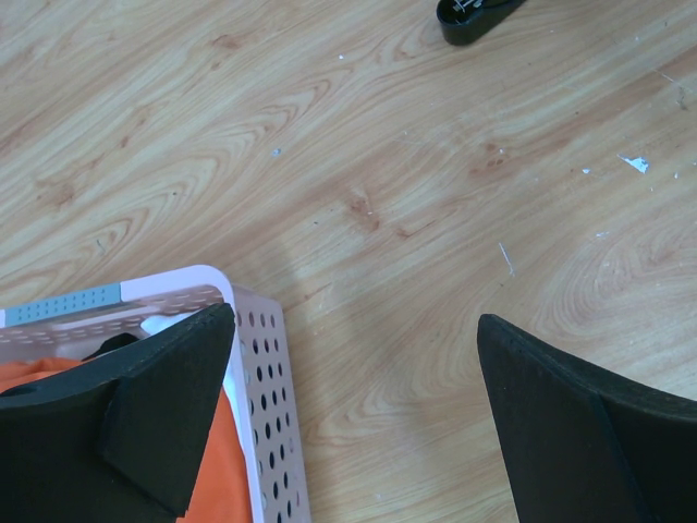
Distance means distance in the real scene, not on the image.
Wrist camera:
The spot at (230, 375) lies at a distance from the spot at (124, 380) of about 127 millimeters.
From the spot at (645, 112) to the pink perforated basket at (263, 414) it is 279 millimeters.
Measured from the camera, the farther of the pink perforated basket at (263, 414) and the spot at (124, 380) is the pink perforated basket at (263, 414).
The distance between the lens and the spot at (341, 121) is 299 millimeters.
